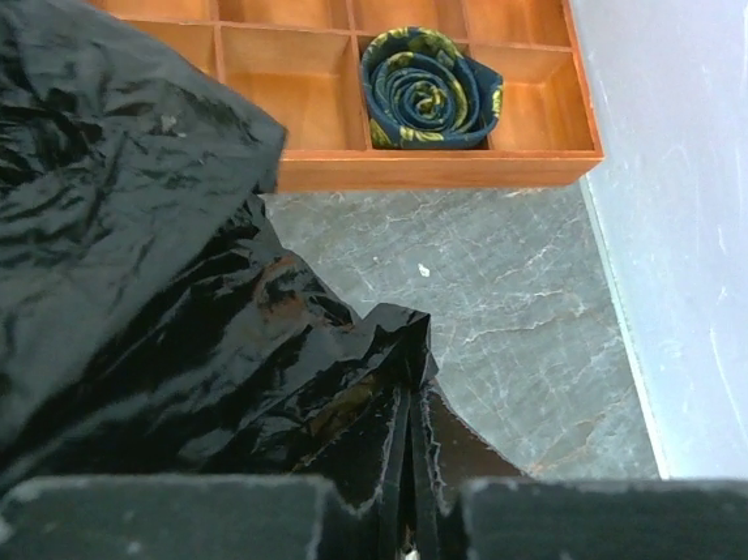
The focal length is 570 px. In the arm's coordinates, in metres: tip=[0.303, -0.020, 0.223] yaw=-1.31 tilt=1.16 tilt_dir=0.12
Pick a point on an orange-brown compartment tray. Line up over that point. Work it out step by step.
Orange-brown compartment tray: pixel (278, 48)
Spot straight below the gripper: (310, 423)
Offset right in the picture ≈ -0.035 m
Offset up in the picture ≈ 0.234 m
Picture right, in the arm's axes = (cos(yaw), sin(yaw)) = (cos(-1.31), sin(-1.31)) = (0.258, -0.966)
Picture up, in the arm's axes = (-sin(yaw), cos(yaw)) = (0.966, 0.258)
Move = offset right × picture right + offset up × picture up = -0.035 × (0.258, -0.966) + 0.234 × (0.966, 0.258) = (0.217, 0.094) m
New position = tip + move = (0.303, -0.020) + (0.217, 0.094) = (0.520, 0.074) m
Distance to move = √(0.217² + 0.094²) = 0.236 m
Lined up before moving (within 0.02 m)? 0.236 ≥ 0.02, so no
